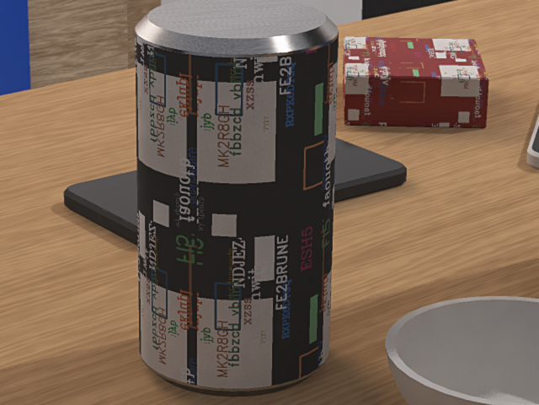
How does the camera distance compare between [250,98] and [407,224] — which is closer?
[250,98]

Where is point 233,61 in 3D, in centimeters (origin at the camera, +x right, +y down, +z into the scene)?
(-1.1, -4.3, 50.6)

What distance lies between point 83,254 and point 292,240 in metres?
0.158

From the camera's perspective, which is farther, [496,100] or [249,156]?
[496,100]

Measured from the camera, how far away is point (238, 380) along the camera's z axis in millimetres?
543

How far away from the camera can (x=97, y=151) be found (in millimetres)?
794

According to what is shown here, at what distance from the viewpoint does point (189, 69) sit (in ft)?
1.675

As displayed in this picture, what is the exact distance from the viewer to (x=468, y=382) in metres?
0.547

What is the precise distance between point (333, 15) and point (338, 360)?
3622 millimetres

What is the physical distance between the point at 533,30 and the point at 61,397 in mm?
566

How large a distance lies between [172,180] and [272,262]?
0.042 meters

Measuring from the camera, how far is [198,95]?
51.2 cm

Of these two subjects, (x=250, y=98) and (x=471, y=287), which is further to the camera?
(x=471, y=287)

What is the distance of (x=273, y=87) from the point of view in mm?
512

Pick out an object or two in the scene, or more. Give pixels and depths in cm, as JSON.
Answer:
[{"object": "box", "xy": [413, 83], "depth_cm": 83.0}]

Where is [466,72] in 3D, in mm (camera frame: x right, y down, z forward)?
(100, -66, 838)

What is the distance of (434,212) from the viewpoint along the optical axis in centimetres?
72.1

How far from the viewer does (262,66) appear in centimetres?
50.8
